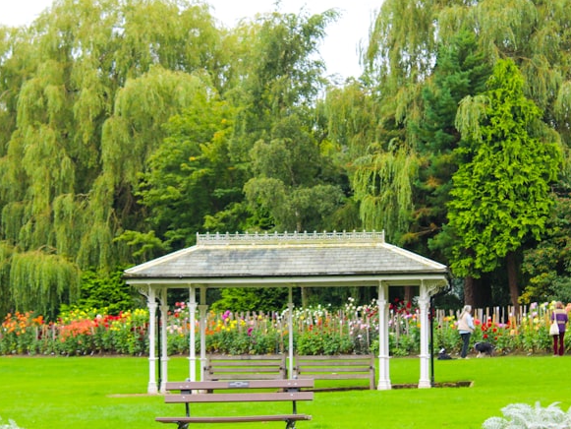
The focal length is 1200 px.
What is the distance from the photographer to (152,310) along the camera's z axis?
2596cm

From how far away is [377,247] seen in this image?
26.2 metres

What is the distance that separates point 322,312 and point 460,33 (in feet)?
33.9

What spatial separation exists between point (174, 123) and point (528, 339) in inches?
664

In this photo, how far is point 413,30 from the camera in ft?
135

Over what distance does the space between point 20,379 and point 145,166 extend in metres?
15.2

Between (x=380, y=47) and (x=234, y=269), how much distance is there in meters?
19.0

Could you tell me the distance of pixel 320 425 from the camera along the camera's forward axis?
18346 mm

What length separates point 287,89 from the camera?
44.3m

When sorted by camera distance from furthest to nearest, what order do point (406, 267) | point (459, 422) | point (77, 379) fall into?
point (77, 379) → point (406, 267) → point (459, 422)

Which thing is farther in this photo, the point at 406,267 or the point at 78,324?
the point at 78,324

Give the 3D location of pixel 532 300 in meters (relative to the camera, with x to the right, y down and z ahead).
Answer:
(7.89, 2.75, 38.22)

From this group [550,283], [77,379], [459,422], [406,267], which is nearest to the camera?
[459,422]

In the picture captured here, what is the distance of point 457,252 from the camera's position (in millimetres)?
39190

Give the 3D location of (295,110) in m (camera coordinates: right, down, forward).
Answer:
(0.36, -3.83, 44.37)

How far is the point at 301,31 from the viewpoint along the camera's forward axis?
44.2 meters

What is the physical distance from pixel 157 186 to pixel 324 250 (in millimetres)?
20135

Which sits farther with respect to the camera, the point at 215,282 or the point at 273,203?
the point at 273,203

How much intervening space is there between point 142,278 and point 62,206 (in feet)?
65.6

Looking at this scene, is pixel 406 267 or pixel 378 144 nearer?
pixel 406 267

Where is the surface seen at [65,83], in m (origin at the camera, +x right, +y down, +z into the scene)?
(-8.54, -5.08, 46.49)

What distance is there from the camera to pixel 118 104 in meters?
44.2

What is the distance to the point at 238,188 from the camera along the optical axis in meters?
46.4
